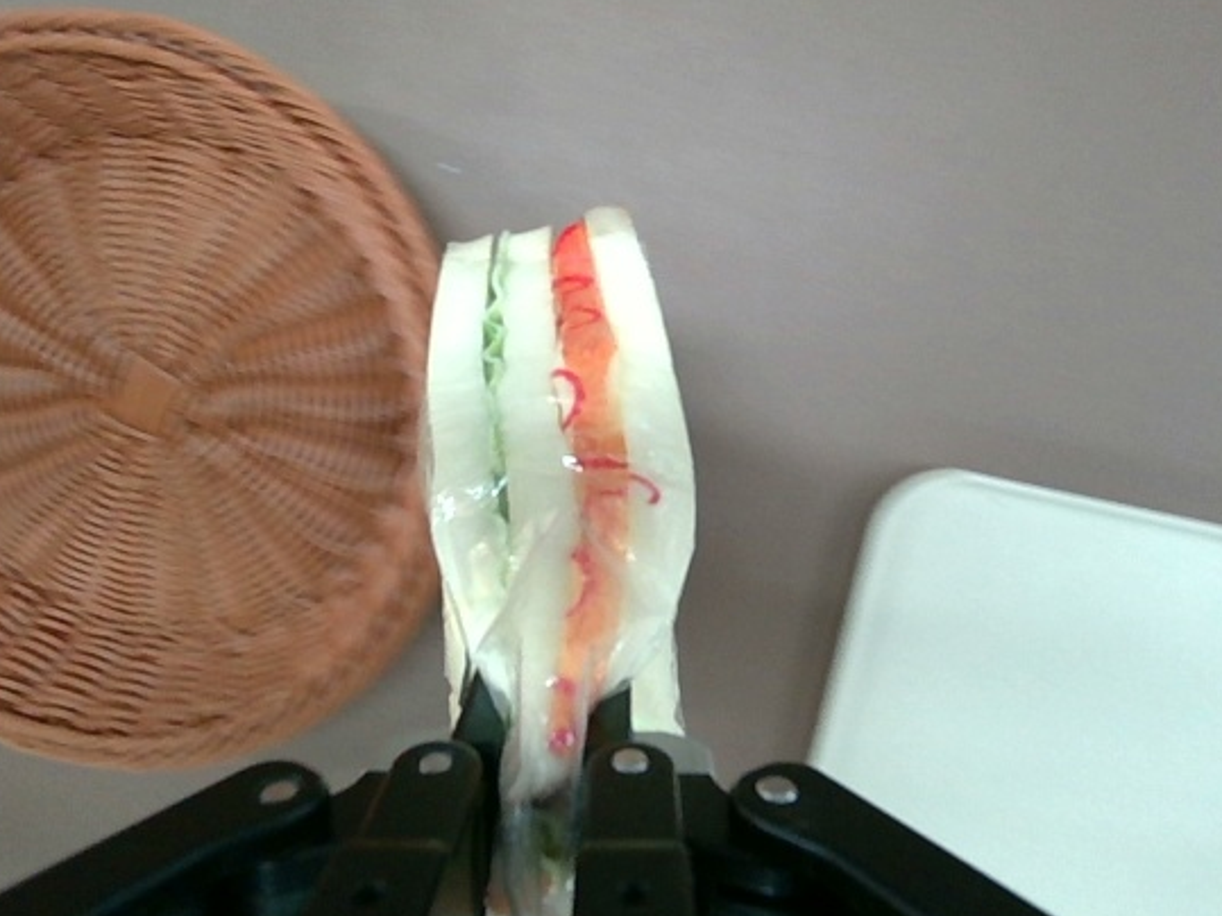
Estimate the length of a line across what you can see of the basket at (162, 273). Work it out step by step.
Physical size ~ 28.9 cm
Edges: (165, 21), (165, 765)
Apparent size = 765 - 21 = 744 px
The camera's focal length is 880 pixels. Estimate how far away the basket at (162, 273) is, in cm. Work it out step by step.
Depth = focal length * physical size / apparent size = 880 * 28.9 / 744 = 34.2 cm
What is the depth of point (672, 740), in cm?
13.0
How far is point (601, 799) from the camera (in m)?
0.108
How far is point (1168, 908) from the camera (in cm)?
39.3
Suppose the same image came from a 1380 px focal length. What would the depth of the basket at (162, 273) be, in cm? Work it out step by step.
Depth = focal length * physical size / apparent size = 1380 * 28.9 / 744 = 53.6 cm
